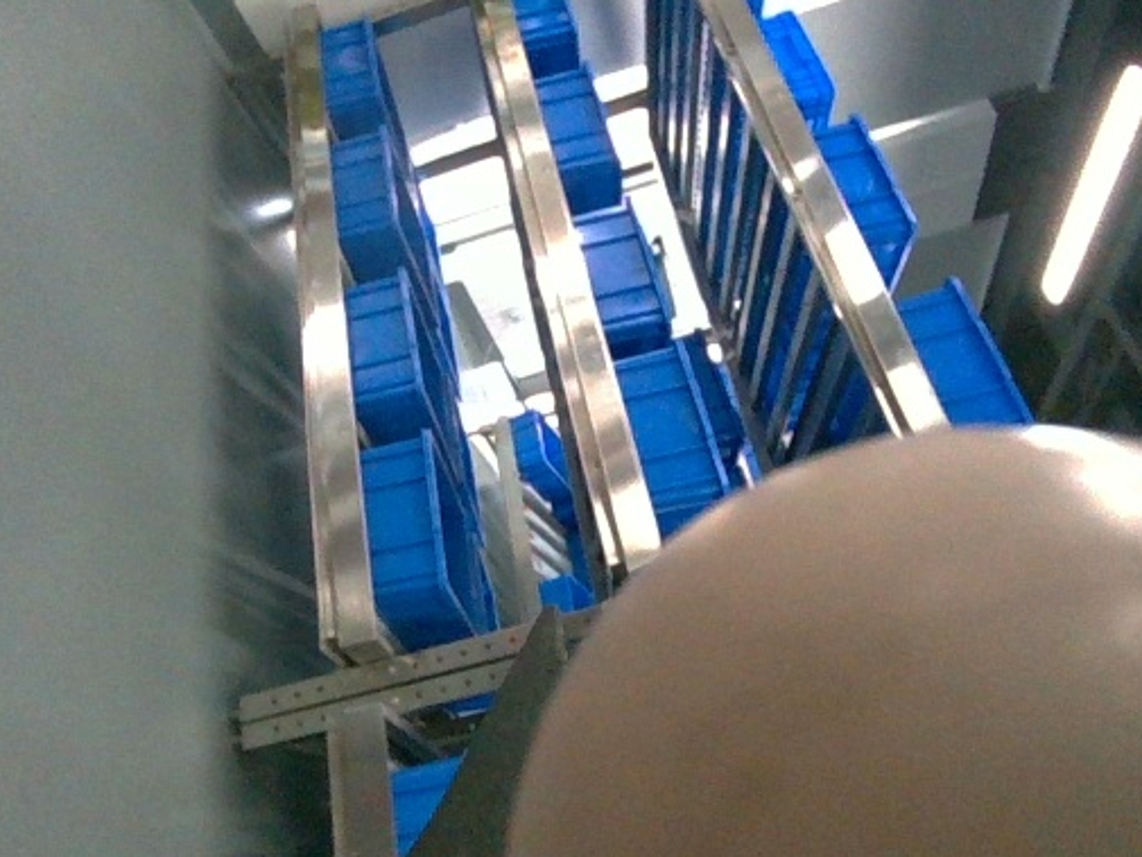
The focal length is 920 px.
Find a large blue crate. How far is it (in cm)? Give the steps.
Pixel: (629, 288)
Edge pixels: (594, 287), (659, 269)
Apparent size = √((659 - 594)² + (287 - 269)²) = 67 px
Real size ≈ 13.6 cm
Distance = focal length × real size / apparent size = 920 × 13.6 / 67 = 186.7 cm
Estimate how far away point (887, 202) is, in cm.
184.8
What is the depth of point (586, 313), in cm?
177.9
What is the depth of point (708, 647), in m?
0.07
